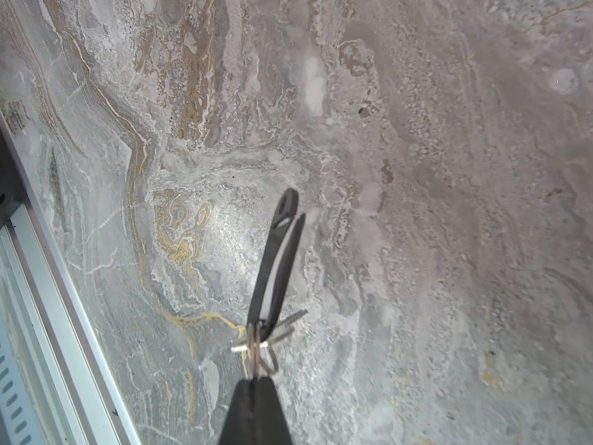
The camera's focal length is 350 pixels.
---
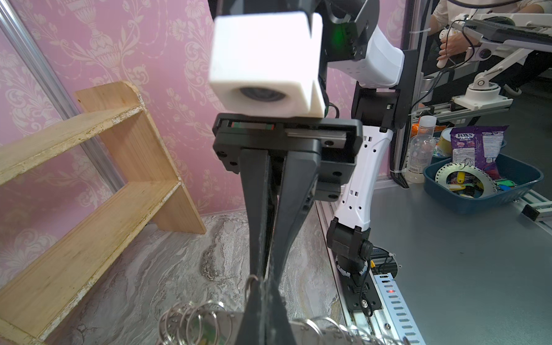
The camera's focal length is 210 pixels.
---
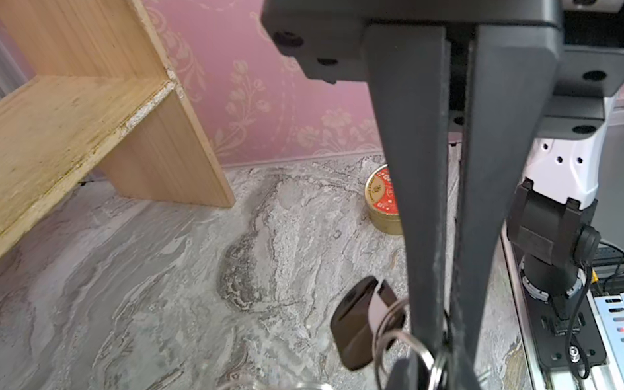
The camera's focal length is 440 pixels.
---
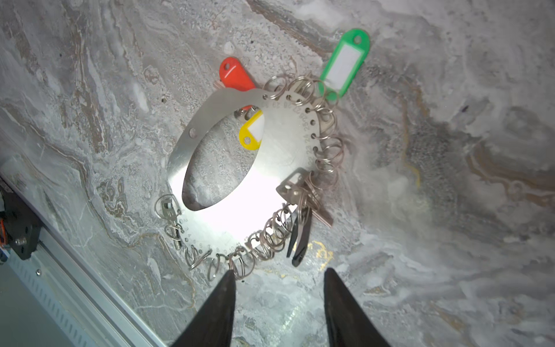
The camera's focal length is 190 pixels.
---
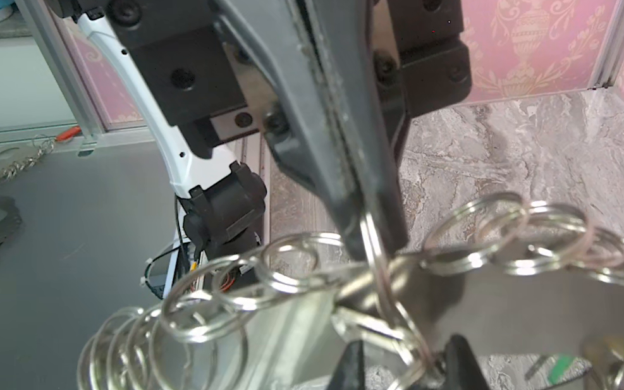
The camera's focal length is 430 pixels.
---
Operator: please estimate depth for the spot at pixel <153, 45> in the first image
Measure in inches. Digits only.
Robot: 9.5
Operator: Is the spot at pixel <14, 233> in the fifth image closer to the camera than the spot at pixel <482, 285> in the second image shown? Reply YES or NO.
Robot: NO.
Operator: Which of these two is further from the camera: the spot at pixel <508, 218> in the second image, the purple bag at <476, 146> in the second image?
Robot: purple bag at <476, 146> in the second image
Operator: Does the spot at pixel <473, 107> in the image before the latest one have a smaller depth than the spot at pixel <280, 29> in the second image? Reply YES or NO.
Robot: NO.
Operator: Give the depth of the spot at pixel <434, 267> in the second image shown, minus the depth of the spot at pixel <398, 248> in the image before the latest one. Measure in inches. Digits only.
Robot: 13.9
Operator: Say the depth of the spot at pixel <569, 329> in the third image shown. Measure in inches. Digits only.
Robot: 16.5
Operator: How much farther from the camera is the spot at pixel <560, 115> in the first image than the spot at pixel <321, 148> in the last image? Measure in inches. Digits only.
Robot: 3.9
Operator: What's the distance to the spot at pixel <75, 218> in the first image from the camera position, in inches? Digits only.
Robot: 10.4
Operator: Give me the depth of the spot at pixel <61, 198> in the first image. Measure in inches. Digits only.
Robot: 10.6
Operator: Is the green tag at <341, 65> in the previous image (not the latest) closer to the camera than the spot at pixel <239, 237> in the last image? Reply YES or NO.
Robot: YES.
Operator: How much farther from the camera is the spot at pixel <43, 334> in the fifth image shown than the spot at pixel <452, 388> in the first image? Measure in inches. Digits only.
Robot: 16.4
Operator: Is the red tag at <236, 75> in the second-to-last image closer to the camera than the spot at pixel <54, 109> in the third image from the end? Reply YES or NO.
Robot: YES.
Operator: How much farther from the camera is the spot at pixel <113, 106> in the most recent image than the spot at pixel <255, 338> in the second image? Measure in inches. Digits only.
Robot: 29.8
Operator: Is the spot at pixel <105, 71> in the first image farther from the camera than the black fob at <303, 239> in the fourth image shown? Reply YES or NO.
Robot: YES.
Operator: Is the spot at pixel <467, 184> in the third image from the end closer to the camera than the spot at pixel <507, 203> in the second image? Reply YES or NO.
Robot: YES.
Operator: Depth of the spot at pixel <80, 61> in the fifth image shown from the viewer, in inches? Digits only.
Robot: 29.8
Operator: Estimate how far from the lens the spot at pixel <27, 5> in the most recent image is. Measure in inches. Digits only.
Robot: 26.6
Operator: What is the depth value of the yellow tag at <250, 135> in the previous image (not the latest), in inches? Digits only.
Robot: 6.6
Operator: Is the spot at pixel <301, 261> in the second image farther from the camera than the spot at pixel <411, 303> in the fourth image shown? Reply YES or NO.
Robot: YES.
